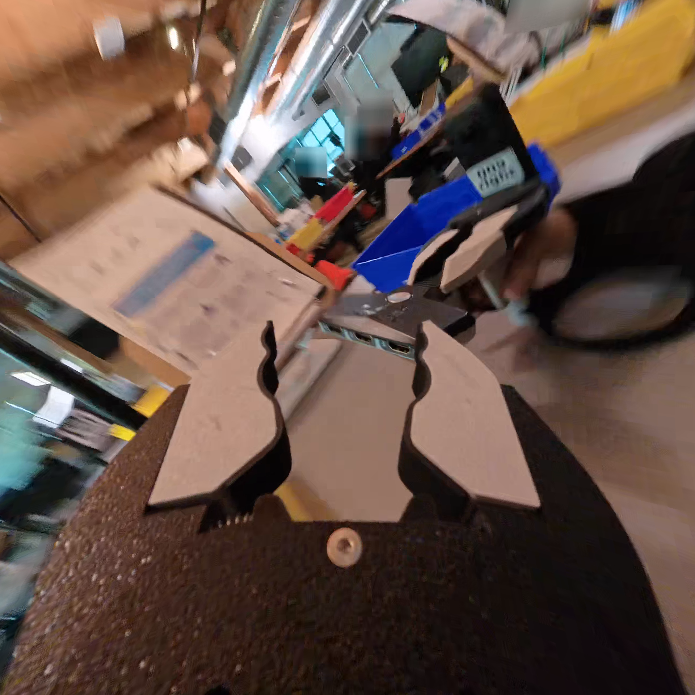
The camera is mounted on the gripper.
(1) How distant is the spot at (504, 169) from the spot at (281, 330) in centimetres? No need to be exact.
Solution: ~40 cm.
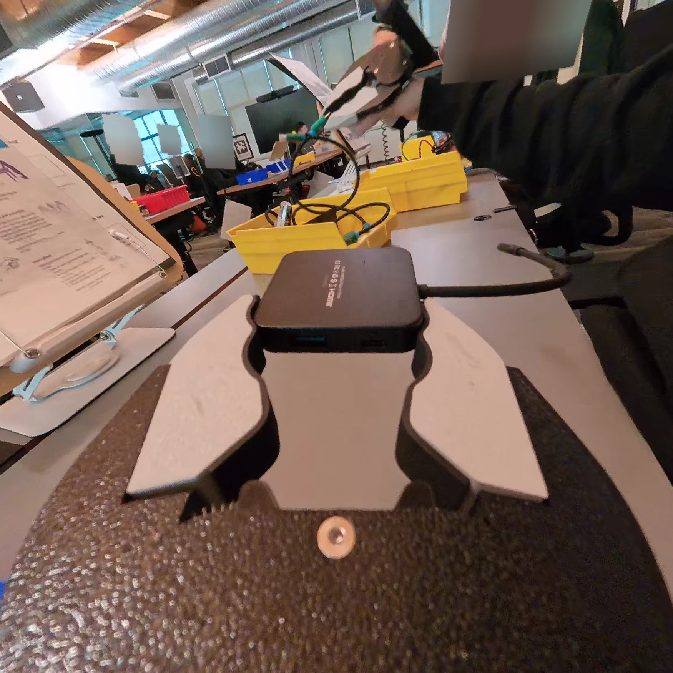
(2) How distant is the spot at (637, 47) from the spot at (373, 430) in centimetres? No need to be exact.
Solution: ~137 cm.
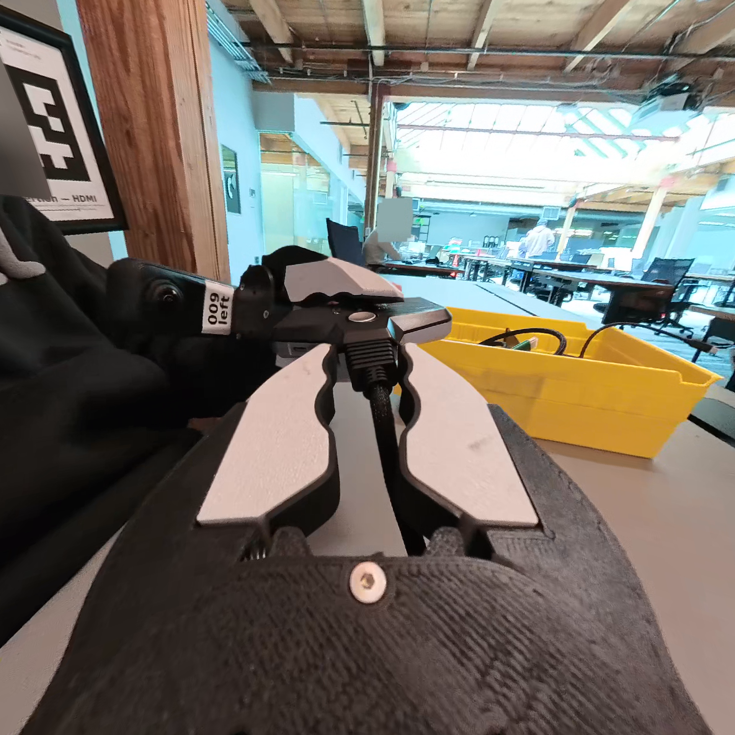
(3) How distant is the spot at (353, 9) from the spot at (623, 122) in centimetres? No need to be exact.
Solution: ~420 cm.
